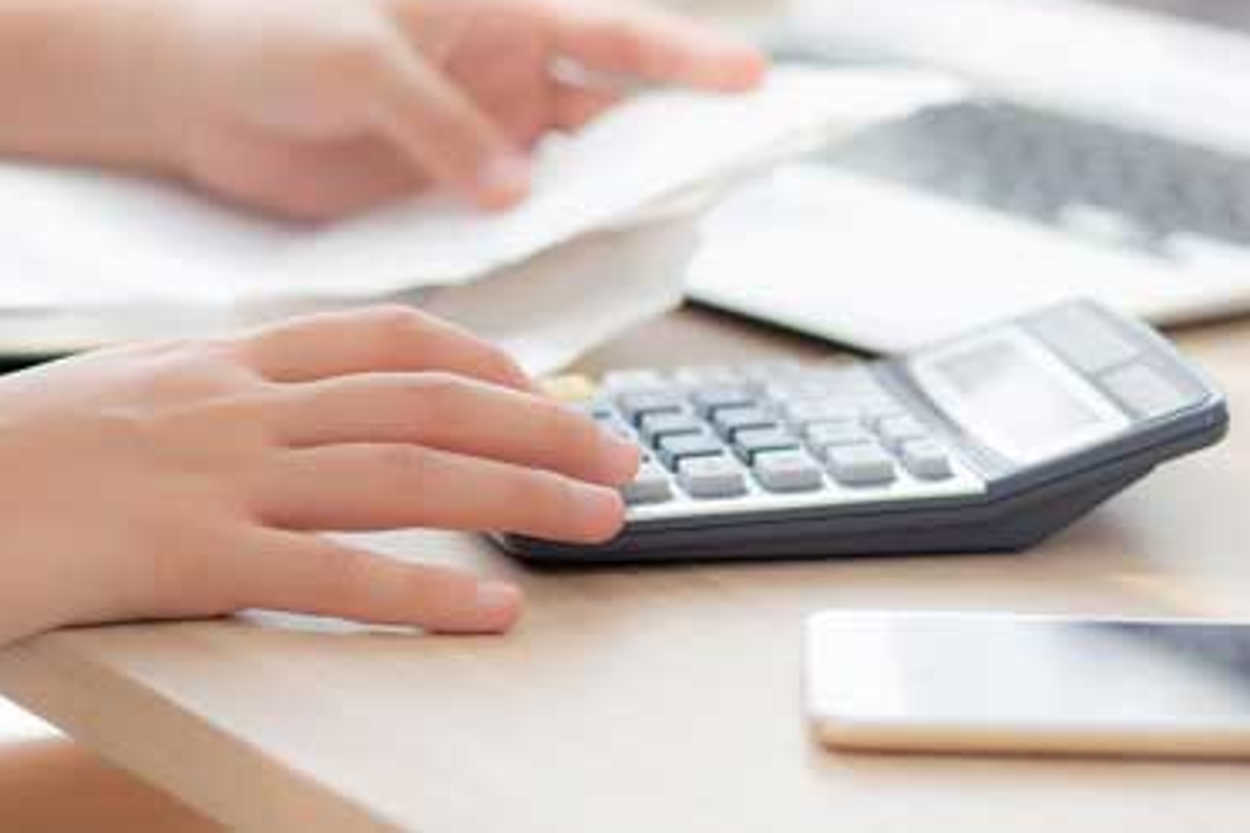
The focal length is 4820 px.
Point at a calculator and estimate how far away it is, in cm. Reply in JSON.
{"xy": [898, 445], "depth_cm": 100.2}
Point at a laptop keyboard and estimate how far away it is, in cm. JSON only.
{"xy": [1113, 179], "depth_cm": 125.7}
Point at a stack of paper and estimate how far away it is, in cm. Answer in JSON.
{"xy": [210, 253], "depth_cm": 116.5}
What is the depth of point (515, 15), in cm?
123.6
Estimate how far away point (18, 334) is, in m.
1.09
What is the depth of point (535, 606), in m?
0.96
